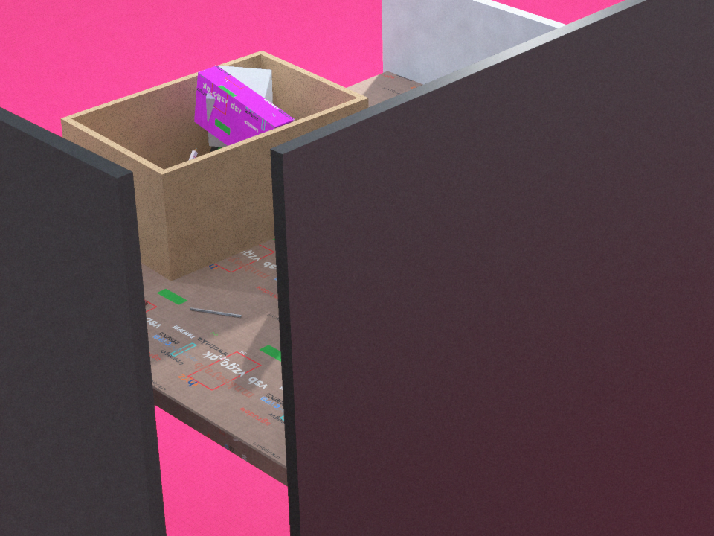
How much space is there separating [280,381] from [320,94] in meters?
0.609

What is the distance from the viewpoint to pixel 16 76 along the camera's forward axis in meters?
5.376

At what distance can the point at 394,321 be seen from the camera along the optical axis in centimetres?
218.9

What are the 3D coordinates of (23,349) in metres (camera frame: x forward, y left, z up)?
(2.080, 0.383, -0.094)

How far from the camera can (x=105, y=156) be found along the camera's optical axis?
262.5 cm

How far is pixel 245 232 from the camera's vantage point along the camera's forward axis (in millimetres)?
2661

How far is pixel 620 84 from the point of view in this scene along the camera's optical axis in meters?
2.354

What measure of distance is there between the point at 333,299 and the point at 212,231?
22.03 inches

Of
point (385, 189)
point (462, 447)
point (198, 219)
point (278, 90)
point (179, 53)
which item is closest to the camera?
point (385, 189)

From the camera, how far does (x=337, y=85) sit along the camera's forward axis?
2772 millimetres

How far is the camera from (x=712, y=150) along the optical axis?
2567mm

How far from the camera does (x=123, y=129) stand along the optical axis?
2.763 meters

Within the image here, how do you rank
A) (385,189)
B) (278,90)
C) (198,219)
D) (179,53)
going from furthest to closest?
(179,53) > (278,90) > (198,219) > (385,189)

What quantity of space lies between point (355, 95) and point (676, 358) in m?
0.621

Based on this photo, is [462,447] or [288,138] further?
[288,138]

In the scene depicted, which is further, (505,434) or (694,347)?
(694,347)

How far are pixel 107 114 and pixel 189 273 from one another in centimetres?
29.7

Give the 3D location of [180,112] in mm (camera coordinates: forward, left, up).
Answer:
(2824, 275, 242)

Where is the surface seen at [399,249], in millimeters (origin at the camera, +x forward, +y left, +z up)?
(2148, -50, 22)

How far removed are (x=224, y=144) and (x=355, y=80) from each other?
2.534 metres

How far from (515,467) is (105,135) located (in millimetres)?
805

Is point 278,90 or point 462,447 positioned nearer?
point 462,447

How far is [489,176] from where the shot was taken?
2223 millimetres
